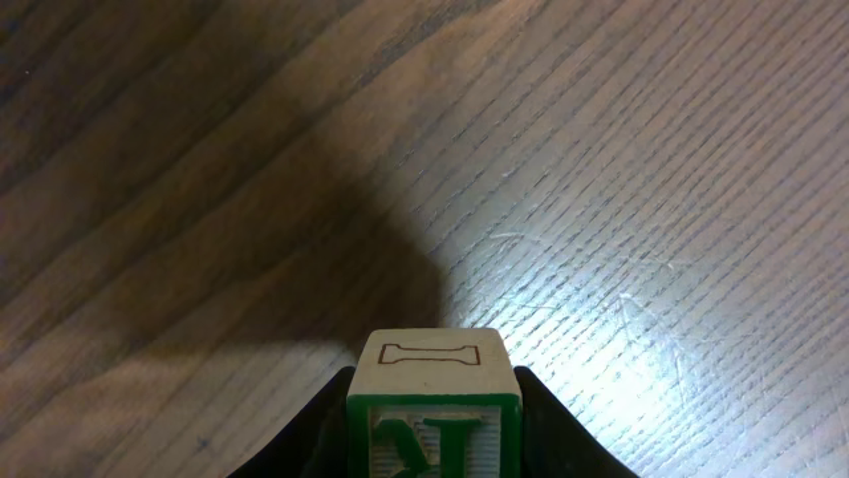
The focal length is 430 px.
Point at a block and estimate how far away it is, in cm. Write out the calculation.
Pixel: (434, 396)
Endpoints: (346, 403), (520, 403)
Size in pixels = 520 - 346 = 174 px
True size ≈ 3.0 cm
Depth = focal length × true size / size in pixels = 430 × 3.0 / 174 = 7.4 cm
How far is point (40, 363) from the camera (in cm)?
10.9
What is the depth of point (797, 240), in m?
0.124
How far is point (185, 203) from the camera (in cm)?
10.5
